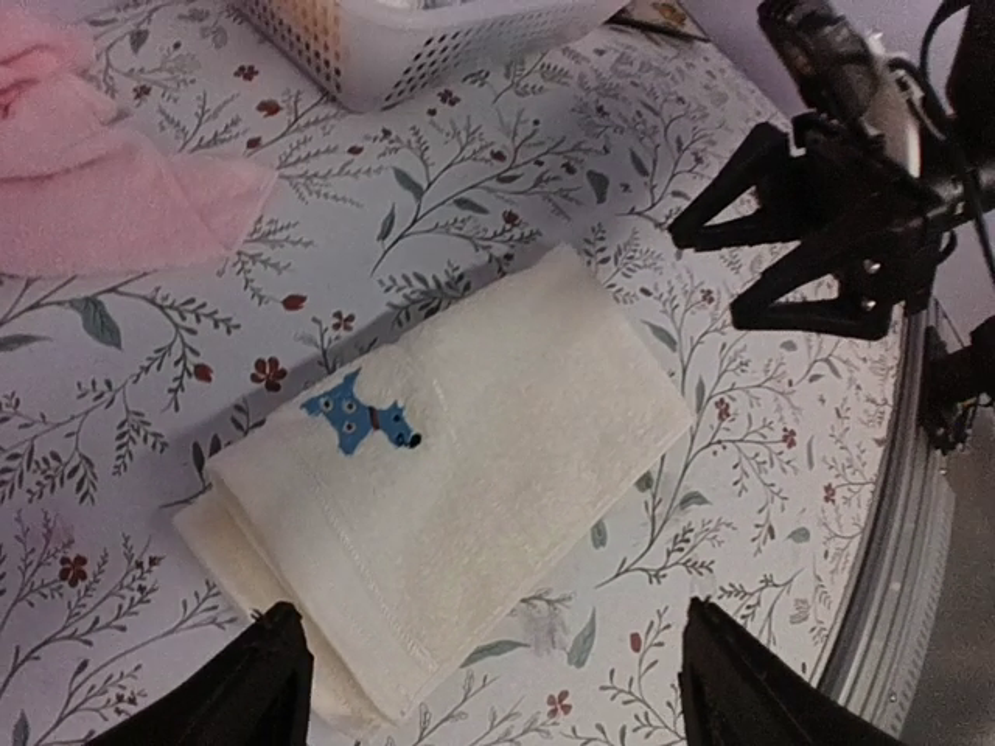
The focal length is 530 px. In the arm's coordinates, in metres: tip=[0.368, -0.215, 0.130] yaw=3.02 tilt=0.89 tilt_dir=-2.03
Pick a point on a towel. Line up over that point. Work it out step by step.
Towel: pixel (398, 504)
Spot straight below the gripper: (384, 597)
Offset right in the image ≈ 0.004 m
Offset up in the image ≈ 0.039 m
Image right, in the arm's axes = (cos(yaw), sin(yaw)) = (cos(3.02), sin(3.02)) = (-0.993, 0.121)
Image up, in the arm's axes = (-sin(yaw), cos(yaw)) = (-0.121, -0.993)
Move = offset right * image right + offset up * image up = 0.004 * (-0.993, 0.121) + 0.039 * (-0.121, -0.993) = (-0.009, -0.038) m
New position = tip + move = (0.368, -0.215) + (-0.009, -0.038) = (0.359, -0.253) m
Distance to move = sqrt((-0.009)^2 + (-0.038)^2) = 0.039 m
Lined up already (within 0.02 m)? 0.039 >= 0.02, so no
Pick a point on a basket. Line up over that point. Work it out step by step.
Basket: pixel (370, 53)
Spot straight below the gripper: (384, 597)
Offset right in the image ≈ -0.039 m
Offset up in the image ≈ 0.252 m
Image right, in the arm's axes = (cos(yaw), sin(yaw)) = (cos(3.02), sin(3.02)) = (-0.993, 0.121)
Image up, in the arm's axes = (-sin(yaw), cos(yaw)) = (-0.121, -0.993)
Move = offset right * image right + offset up * image up = -0.039 * (-0.993, 0.121) + 0.252 * (-0.121, -0.993) = (0.008, -0.255) m
New position = tip + move = (0.368, -0.215) + (0.008, -0.255) = (0.376, -0.470) m
Distance to move = sqrt(0.008^2 + (-0.255)^2) = 0.255 m
Lined up already (within 0.02 m)? 0.255 >= 0.02, so no
